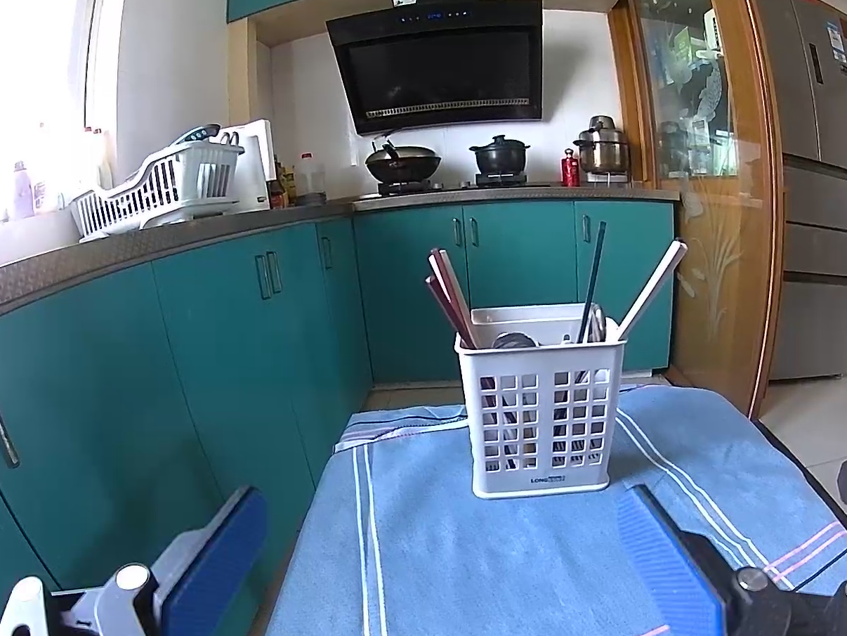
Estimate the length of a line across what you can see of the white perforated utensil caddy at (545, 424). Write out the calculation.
True size ≈ 18.4 cm
Endpoints: (537, 306), (550, 493)
Size in pixels = √((550 − 537)² + (493 − 306)²) = 187 px
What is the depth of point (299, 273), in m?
1.099
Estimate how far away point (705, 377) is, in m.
1.391
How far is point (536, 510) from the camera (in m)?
0.388
